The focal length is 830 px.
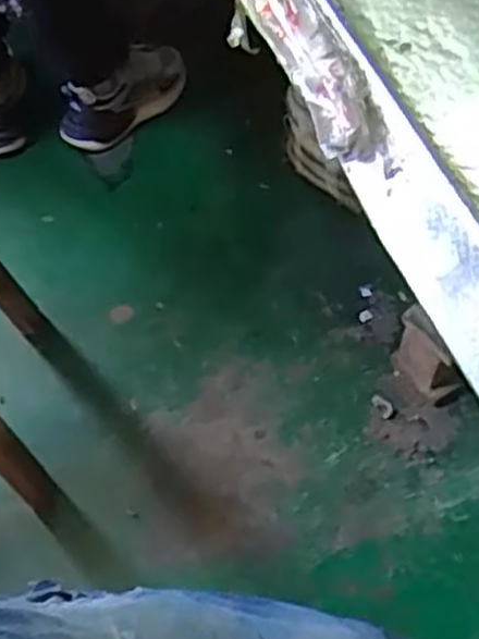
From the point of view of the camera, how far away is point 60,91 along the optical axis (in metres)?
1.342

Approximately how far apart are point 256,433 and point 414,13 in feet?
2.331

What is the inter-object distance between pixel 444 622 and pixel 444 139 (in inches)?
28.62

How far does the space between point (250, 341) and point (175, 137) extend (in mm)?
437

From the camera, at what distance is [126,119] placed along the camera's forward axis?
1429mm

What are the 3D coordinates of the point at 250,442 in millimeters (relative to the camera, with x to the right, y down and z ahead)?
(15, 167, 1141)

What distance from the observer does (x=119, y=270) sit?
1.292 metres

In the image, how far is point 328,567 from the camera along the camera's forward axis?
1.025 m

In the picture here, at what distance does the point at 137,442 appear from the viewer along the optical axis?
1140 mm

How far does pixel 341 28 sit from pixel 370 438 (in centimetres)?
71.6

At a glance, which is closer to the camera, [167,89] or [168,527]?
[168,527]

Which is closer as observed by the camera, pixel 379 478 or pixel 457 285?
pixel 457 285

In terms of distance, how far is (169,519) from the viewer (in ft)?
3.555

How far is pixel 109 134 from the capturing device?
142.5 centimetres

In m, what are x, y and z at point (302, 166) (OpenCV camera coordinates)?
(0.105, -0.259, 1.393)

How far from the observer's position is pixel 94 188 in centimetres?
139.2

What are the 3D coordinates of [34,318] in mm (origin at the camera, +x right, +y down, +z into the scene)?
(-310, -2, 1251)

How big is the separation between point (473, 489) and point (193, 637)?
2.297 feet

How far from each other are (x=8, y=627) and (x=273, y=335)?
81.2 centimetres

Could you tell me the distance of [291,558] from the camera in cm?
103.1

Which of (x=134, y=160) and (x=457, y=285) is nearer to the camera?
(x=457, y=285)

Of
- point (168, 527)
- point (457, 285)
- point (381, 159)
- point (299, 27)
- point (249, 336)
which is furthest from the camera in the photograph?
point (249, 336)

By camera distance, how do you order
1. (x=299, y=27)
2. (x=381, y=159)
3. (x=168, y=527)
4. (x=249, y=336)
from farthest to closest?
(x=249, y=336) → (x=168, y=527) → (x=299, y=27) → (x=381, y=159)
